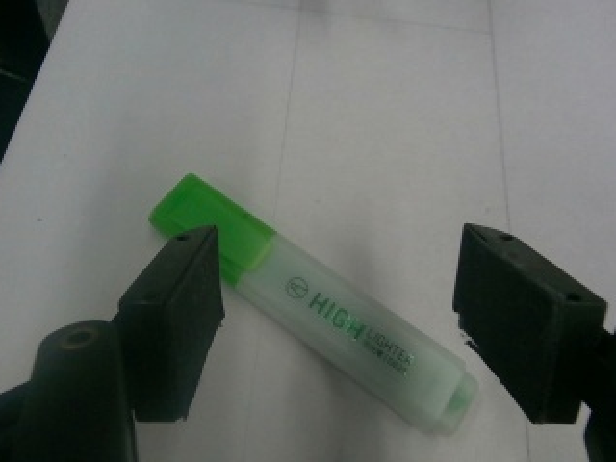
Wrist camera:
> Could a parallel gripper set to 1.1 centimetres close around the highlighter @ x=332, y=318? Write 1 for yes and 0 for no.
0
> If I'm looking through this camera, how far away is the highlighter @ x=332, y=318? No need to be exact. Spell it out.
Thirteen centimetres.
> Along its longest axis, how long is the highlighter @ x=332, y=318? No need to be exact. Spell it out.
Twelve centimetres.
